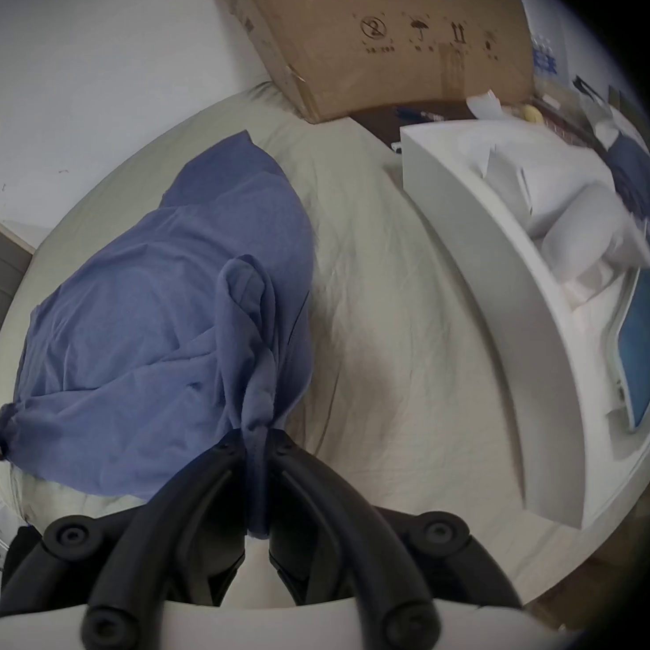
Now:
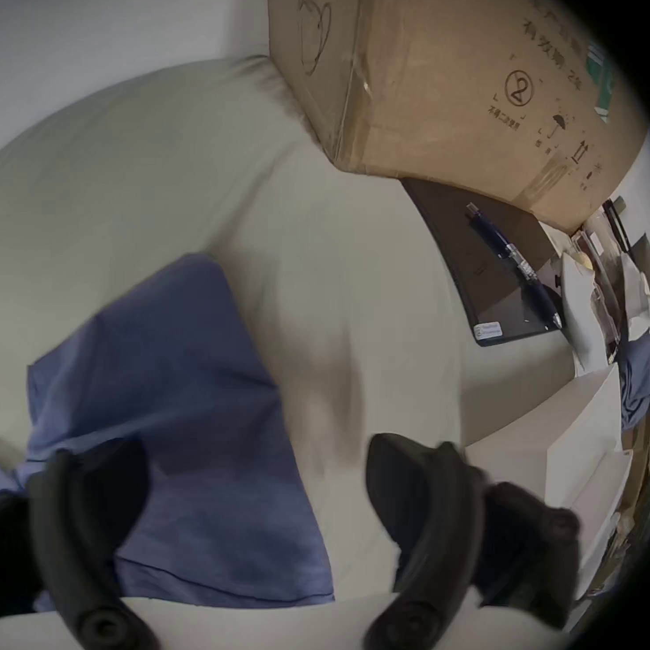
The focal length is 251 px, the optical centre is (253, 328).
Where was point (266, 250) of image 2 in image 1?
[278, 155]
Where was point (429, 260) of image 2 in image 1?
[359, 134]
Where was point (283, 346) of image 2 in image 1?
[287, 174]
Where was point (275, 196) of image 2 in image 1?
[280, 140]
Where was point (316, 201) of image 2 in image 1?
[299, 136]
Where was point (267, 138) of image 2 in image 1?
[275, 123]
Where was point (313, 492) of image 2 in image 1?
[306, 206]
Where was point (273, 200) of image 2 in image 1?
[280, 142]
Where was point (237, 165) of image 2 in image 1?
[262, 137]
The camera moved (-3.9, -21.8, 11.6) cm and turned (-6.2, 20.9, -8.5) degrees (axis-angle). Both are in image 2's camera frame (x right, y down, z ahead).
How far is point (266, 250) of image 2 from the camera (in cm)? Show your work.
Same point in image 1: (278, 155)
Lens distortion: too large to triangulate
Depth ~ 14.7 cm
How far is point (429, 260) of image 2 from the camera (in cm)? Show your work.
Same point in image 1: (359, 134)
Lens distortion: too large to triangulate
Depth ~ 14.5 cm
